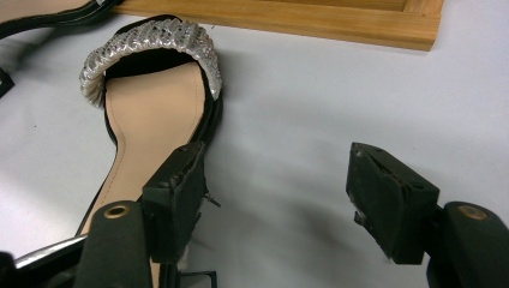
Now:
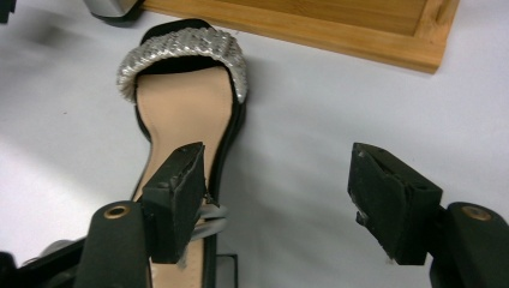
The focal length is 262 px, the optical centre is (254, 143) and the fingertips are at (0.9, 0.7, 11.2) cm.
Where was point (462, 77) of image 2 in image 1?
[462, 50]
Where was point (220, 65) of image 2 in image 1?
[191, 60]
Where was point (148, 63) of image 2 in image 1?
[108, 61]
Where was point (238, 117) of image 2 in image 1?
[212, 114]
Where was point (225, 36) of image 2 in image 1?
[191, 26]
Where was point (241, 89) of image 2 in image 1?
[215, 84]
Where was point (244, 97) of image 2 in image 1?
[218, 93]
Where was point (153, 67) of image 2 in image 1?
[118, 68]
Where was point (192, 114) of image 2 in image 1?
[162, 115]
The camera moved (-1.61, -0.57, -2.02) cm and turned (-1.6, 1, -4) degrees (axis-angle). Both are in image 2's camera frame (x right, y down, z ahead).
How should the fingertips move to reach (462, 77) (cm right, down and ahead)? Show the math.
Same point in image 1: (462, 50)
Lens distortion: small
Corrected for the turn = (462, 50) rotated by (1.6, -1, 4) degrees = (463, 58)
Disparity in y = 58 - 77 = -19 px
Pixels from centre = 58 - 143 = -85 px
Depth = (focal length · move down - pixels from centre · move ahead) / disparity = (262 · (-0.57) - (-85) · (-2.02)) / (-19) = (-149.34 - 171.7) / (-19) = -321.04 / (-19) = 16.9 cm
Right of the camera ≈ 13.6 cm
Down from the camera ≈ -4.3 cm
From the fingertips = (right, down, depth) - fingertips = (13.6, -4.3, 16.9) - (0.9, 0.7, 11.2) = (12.7, -5.0, 5.7) cm
Between the fingers? no
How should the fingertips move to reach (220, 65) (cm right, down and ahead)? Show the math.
Same point in image 1: (191, 60)
Lens distortion: small
Corrected for the turn = (191, 60) rotated by (1.6, -1, 4) degrees = (192, 47)
Disparity in x = 192 - 220 = -28 px
Pixels from centre = 192 - 254 = -62 px
Depth = (focal length · move right - pixels from centre · move ahead) / disparity = (262 · (-1.61) - (-62) · (-2.02)) / (-28) = (-421.82 - 125.24) / (-28) = -547.06 / (-28) = 19.5 cm
Right of the camera = (x - centre x) · depth / focal length = (220 - 254) · 19.5 / 262 = -2.5 cm
Down from the camera = (y - centre y) · depth / focal length = (65 - 143) · 19.5 / 262 = -5.8 cm
From the fingertips = (right, down, depth) - fingertips = (-2.5, -5.8, 19.5) - (0.9, 0.7, 11.2) = (-3.4, -6.5, 8.3) cm
Between the fingers? no
